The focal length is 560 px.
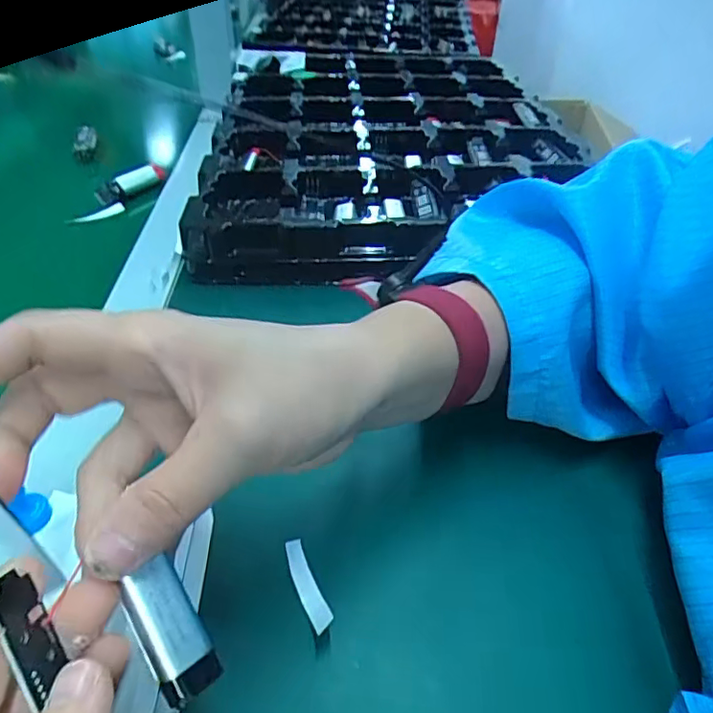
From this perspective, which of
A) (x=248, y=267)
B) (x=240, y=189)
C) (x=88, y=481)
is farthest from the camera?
(x=240, y=189)

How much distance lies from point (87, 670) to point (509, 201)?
0.285 metres

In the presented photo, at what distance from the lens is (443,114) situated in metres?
0.587

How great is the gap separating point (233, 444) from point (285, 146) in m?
0.394

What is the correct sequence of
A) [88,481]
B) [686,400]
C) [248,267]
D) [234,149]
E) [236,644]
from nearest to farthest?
[88,481]
[236,644]
[686,400]
[248,267]
[234,149]

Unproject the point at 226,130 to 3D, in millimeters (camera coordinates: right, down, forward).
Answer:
(-119, -206, 508)

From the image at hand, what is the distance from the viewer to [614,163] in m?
0.274

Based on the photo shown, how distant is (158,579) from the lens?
165 millimetres

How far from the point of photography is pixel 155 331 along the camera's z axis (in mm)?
173

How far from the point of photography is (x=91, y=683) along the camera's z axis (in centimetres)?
13.8

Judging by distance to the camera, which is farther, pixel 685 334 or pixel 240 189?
pixel 240 189

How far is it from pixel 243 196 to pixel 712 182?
329 millimetres

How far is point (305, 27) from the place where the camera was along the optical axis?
920 mm

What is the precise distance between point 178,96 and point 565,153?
1.039 meters

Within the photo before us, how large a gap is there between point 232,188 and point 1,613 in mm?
369

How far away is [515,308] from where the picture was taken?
242 millimetres

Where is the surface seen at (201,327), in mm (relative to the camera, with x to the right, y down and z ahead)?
(-49, -9, 177)

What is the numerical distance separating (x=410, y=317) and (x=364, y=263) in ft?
0.559

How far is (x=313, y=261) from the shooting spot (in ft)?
1.263

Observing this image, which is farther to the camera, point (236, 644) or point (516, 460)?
point (516, 460)

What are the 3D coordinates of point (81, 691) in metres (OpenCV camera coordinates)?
(-0.067, 0.082, 0.136)

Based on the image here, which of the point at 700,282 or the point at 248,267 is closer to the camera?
the point at 700,282

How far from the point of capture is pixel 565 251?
10.50 inches
